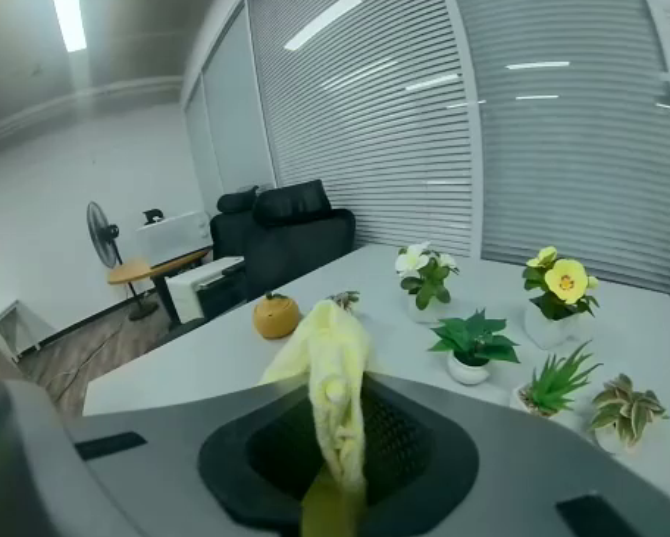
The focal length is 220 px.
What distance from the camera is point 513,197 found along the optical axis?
1.610ft

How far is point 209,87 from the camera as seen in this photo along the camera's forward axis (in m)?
1.528

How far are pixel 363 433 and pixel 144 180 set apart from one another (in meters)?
3.490

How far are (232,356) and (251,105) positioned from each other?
4.815 feet

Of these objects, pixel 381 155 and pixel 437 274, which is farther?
pixel 381 155

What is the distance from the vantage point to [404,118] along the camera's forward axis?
1.996ft

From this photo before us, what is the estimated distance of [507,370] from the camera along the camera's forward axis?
0.262 meters

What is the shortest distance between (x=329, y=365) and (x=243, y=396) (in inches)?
1.50

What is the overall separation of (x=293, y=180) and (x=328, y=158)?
0.317 meters

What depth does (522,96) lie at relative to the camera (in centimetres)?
36.2

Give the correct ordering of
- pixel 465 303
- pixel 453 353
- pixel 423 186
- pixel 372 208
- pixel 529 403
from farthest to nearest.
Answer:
pixel 372 208, pixel 423 186, pixel 465 303, pixel 453 353, pixel 529 403

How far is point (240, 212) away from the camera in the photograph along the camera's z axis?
4.469ft

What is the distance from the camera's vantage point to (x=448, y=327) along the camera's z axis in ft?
0.887

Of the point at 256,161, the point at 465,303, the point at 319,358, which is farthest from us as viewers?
the point at 256,161

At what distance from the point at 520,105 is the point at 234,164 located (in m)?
1.855

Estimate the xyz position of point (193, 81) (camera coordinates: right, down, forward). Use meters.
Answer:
(-1.572, -2.014, 1.724)

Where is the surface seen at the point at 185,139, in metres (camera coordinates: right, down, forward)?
(-2.070, -1.757, 2.451)

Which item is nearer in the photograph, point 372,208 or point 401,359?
point 401,359

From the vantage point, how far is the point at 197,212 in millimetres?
1307

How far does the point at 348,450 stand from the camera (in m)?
0.095

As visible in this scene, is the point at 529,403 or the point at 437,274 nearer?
the point at 529,403

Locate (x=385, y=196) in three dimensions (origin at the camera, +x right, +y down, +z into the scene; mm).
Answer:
(188, -268, 784)

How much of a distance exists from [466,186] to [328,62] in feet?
2.425
